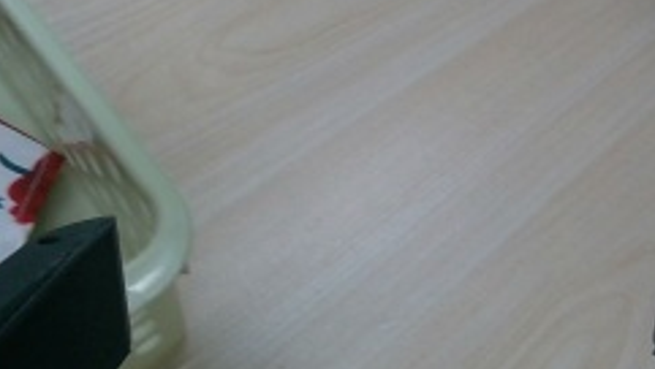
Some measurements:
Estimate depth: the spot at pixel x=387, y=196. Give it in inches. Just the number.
9.4
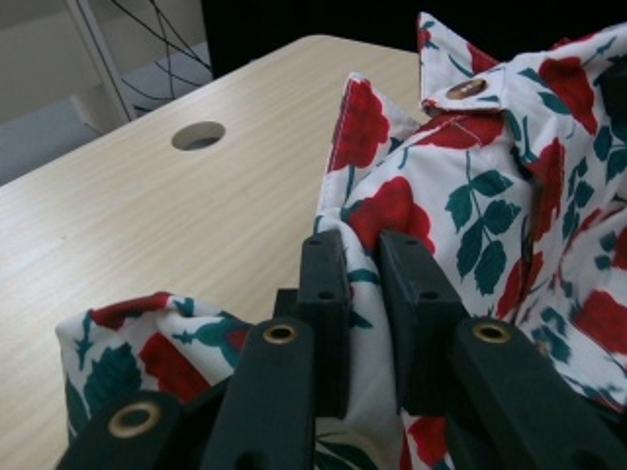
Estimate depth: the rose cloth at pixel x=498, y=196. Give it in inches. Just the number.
5.4
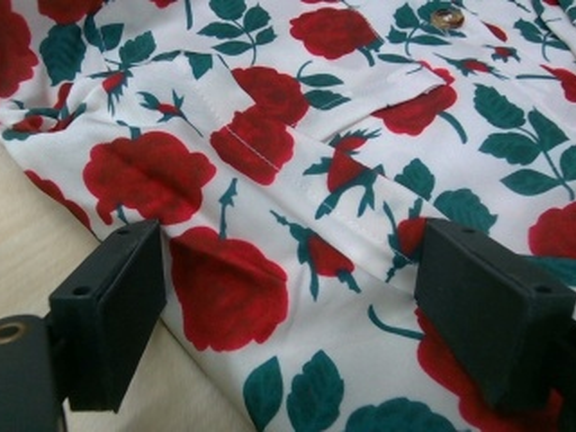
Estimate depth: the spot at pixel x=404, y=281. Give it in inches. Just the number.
3.8
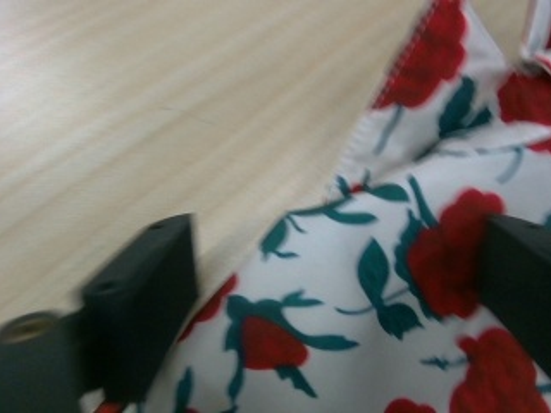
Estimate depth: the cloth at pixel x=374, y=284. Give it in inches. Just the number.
3.0
